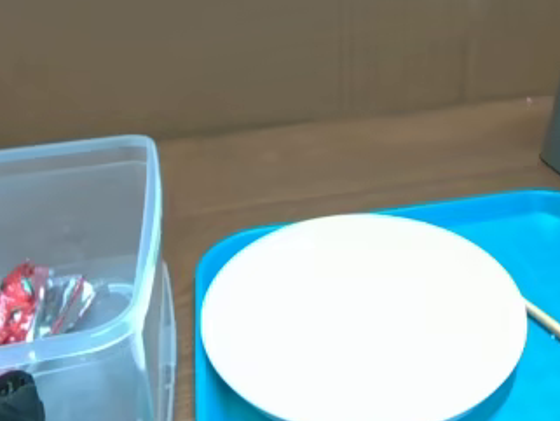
### Seen from the camera, which is farther off, point (x=410, y=196) or point (x=414, y=324)?
Point (x=410, y=196).

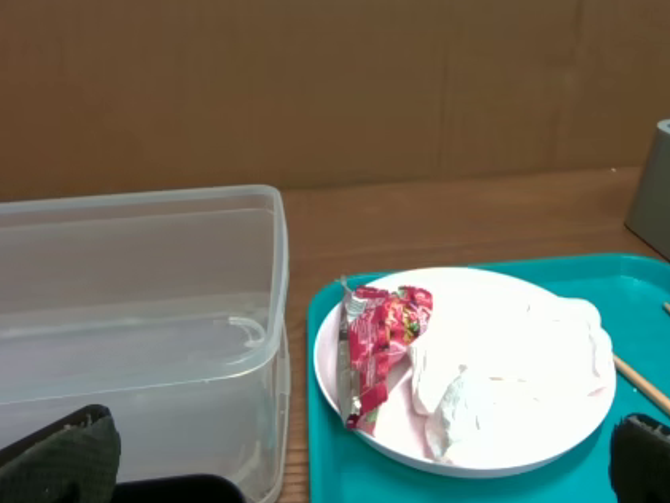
### Seen from the camera, which is farther off, point (x=468, y=7) or point (x=342, y=436)?
Point (x=468, y=7).

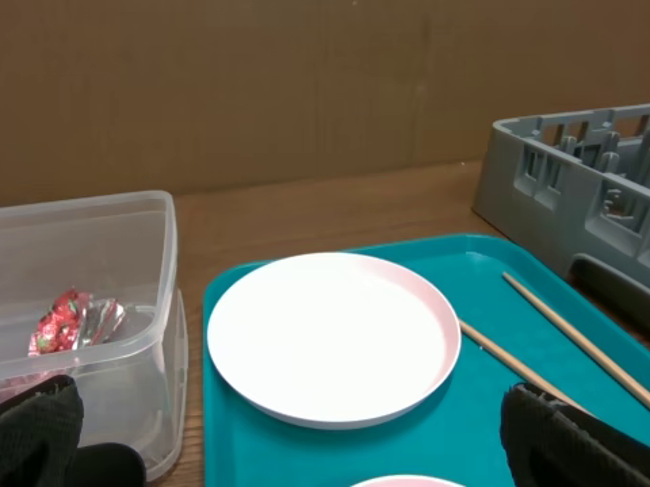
### Seen from the camera, which is farther off, point (x=113, y=207) or point (x=202, y=424)?
Point (x=113, y=207).

